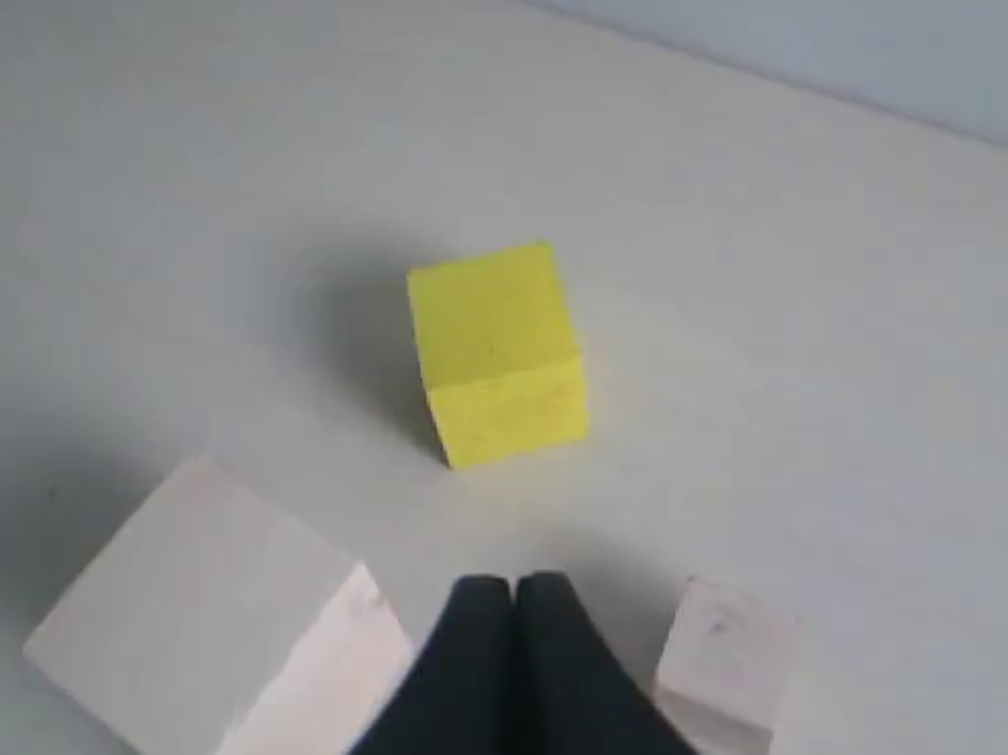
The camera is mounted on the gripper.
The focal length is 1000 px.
Prompt: To move the yellow cube at (498, 349) onto the spot of the largest pale wood cube at (209, 625) by the shortest path, which way does it go in the image, right or left?
Response: left

Prompt: To list the yellow cube at (498, 349) ahead of the largest pale wood cube at (209, 625) when naming things across the image from one edge to the other, which edge, left or right, do you begin at?
Response: right

Prompt: Turning the photo upside down by flipping it top to bottom, on which side would the smallest pale cube at (729, 666) appear, right or left?
Response: right

